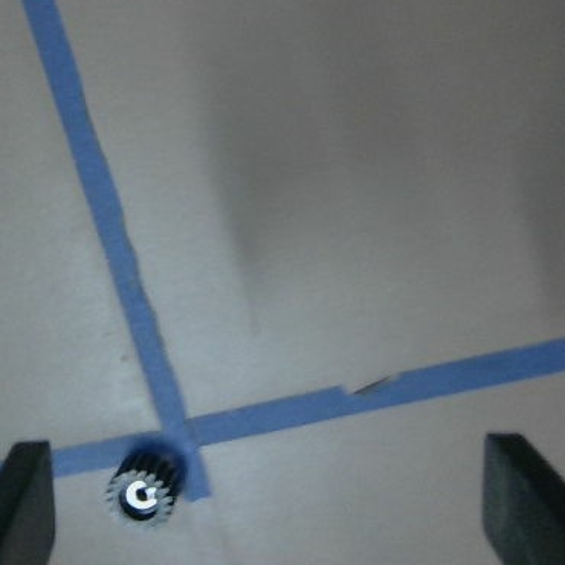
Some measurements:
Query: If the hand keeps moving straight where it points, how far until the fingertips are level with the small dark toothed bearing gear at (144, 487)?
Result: That'd be 6.2 cm.
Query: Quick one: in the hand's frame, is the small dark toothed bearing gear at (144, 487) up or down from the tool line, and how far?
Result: Go 4.2 cm down.
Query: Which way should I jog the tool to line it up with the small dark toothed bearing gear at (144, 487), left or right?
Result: Left, judging by the image.
